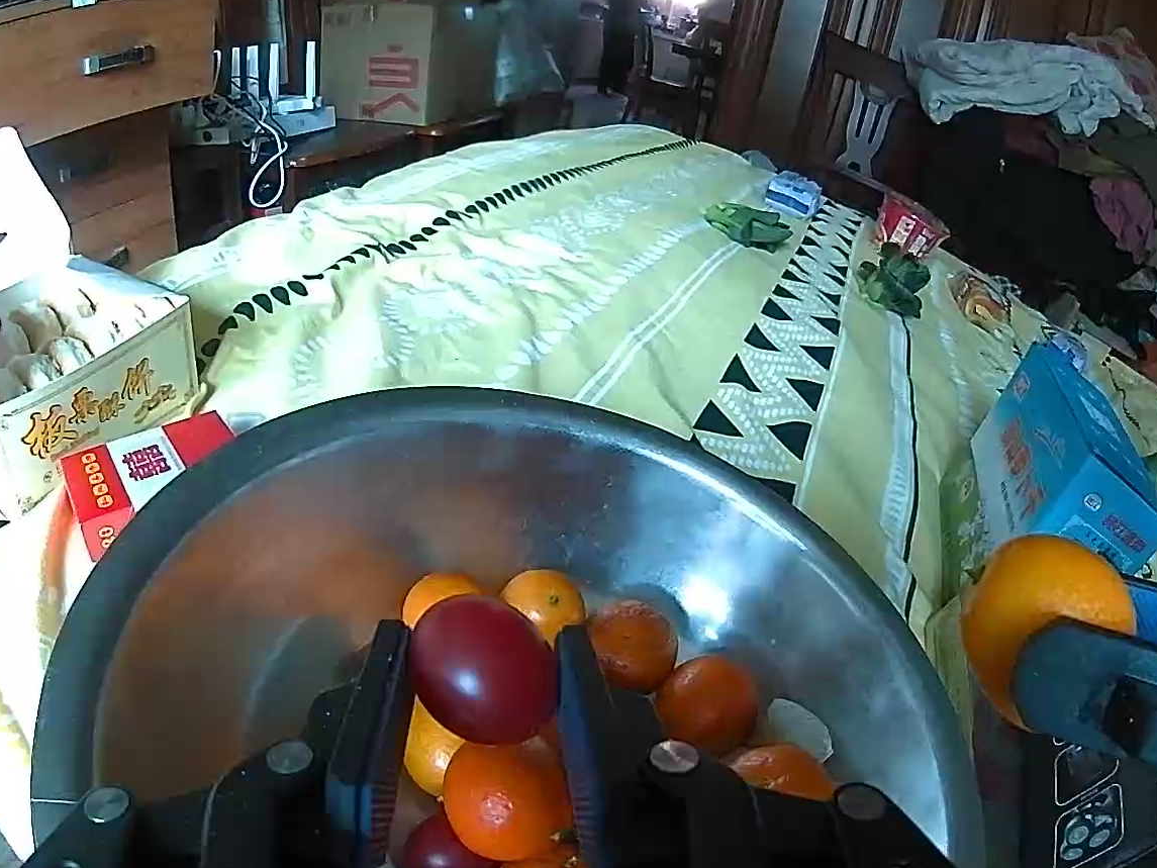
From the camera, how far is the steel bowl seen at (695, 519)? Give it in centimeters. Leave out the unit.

25.5

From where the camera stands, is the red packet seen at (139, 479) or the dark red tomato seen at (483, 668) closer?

dark red tomato

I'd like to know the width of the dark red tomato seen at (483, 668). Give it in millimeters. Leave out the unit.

25

